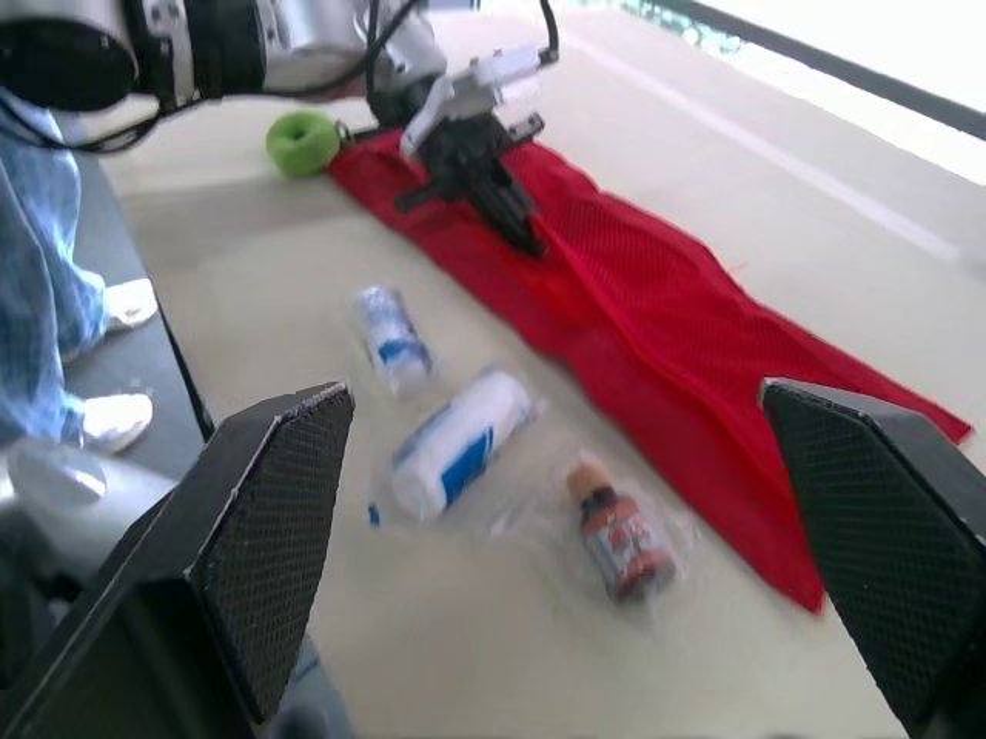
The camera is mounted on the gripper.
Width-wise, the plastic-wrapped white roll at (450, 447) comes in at 36mm.
